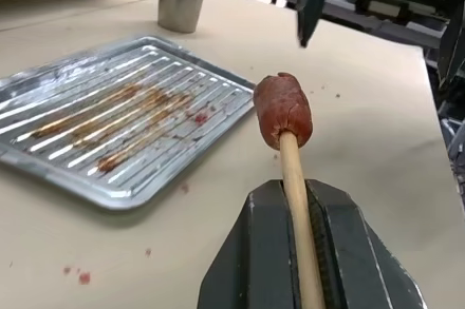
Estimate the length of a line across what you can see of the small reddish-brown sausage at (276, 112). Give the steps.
True size ≈ 1.7 cm
Edges: (258, 117), (308, 105)
Apparent size = √((308 - 258)² + (117 - 105)²) = 51 px
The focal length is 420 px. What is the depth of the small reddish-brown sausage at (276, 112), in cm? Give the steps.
Distance from the camera = focal length · true size / apparent size = 420 · 1.7 / 51 = 14.0 cm
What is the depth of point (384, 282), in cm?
6.6
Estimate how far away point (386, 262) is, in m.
0.07
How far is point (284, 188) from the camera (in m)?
0.10
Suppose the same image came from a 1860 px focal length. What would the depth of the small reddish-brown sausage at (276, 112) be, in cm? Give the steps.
Distance from the camera = focal length · true size / apparent size = 1860 · 1.7 / 51 = 62.0 cm
